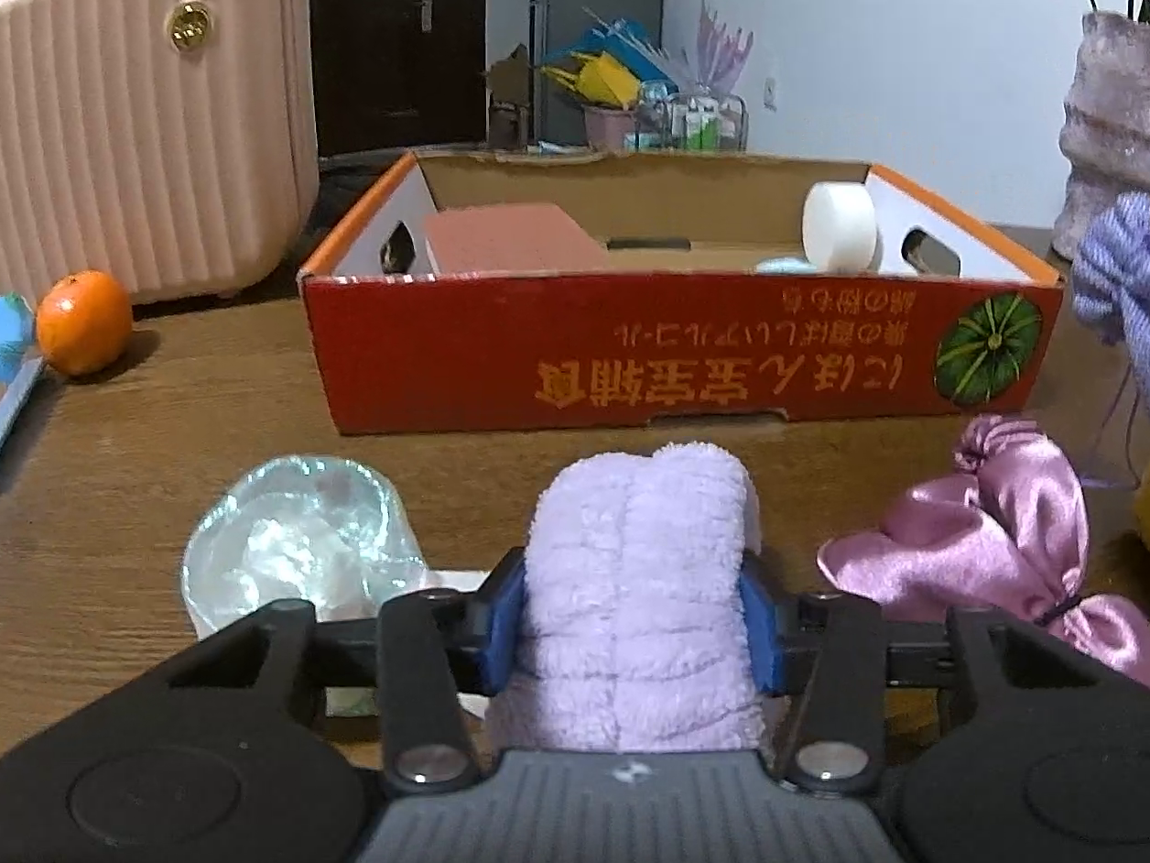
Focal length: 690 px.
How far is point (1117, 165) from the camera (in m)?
0.46
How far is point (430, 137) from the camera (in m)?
4.37
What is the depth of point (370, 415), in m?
0.27
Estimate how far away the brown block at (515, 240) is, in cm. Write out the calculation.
Physical span: about 7.9 cm
Opposite edges: (427, 240), (596, 240)
Apparent span = 596 - 427 = 169 px
Depth = focal length * physical span / apparent span = 690 * 7.9 / 169 = 32.3 cm
